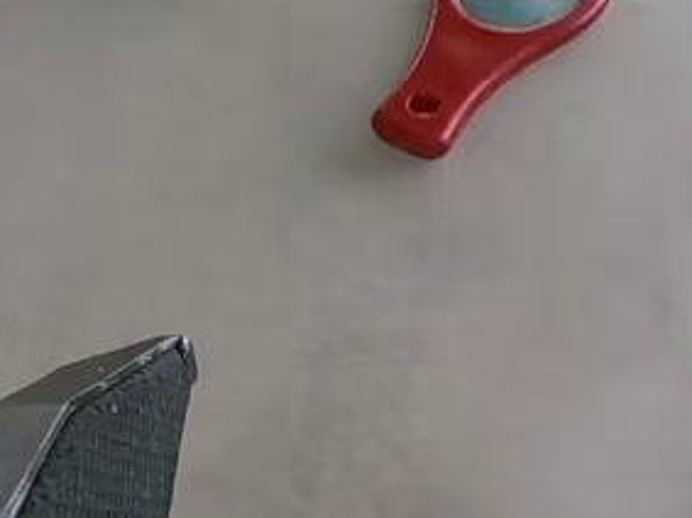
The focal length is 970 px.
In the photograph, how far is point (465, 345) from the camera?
197 millimetres

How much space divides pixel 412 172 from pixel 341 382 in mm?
57

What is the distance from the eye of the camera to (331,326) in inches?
7.96

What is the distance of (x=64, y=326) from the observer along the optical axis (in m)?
0.206

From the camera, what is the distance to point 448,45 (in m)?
0.243

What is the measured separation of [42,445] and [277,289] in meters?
0.135

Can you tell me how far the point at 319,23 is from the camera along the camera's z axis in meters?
0.257

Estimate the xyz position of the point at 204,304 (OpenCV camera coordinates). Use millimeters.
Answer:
(-29, 10, 208)

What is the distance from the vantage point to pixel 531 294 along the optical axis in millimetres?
204

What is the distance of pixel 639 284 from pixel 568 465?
1.83 inches

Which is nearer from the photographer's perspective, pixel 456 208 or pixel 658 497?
pixel 658 497

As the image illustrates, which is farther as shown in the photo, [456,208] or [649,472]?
[456,208]

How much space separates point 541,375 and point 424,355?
0.024m

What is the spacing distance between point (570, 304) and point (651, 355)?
0.066ft

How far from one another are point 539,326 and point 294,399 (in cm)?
5.2

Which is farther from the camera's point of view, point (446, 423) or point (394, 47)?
point (394, 47)

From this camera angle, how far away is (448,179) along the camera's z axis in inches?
8.82

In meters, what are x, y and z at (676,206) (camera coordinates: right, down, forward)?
(0.076, -0.012, 0.216)

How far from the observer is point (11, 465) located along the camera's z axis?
7.2cm

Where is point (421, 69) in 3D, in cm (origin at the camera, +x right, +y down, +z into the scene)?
(1.9, -4.7, 23.8)

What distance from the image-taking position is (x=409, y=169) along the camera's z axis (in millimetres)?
226
